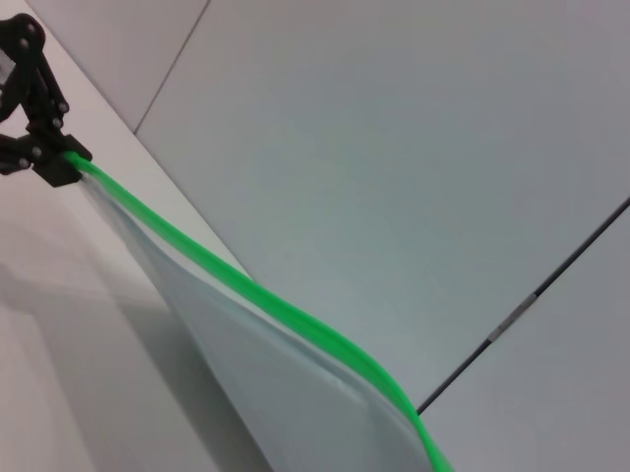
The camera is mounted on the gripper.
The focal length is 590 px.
So how far away from us is point (507, 107) in this picture, in millimeters? No need to be exact.
=> about 422mm
how far point (65, 412) from point (287, 212)
Answer in millimeters. No need to be exact.
=> about 257mm
Find the depth of point (339, 152). Answer in millimeters. No need to be exact.
=> about 494mm
Please tell me the depth of point (65, 412) as seen from the camera. Answer in millimeters. No need to be exact.
=> about 326mm
Please report the distance between the lens and point (23, 179). Answer in millimeters. No need to be exact.
=> about 461mm
Tell me how far it is between point (507, 107) and point (401, 22). Answer in millimeters. No need to be exact.
=> about 109mm
Estimate the camera's range to point (472, 354). Answer in millimeters. No need to be exact.
=> about 433mm
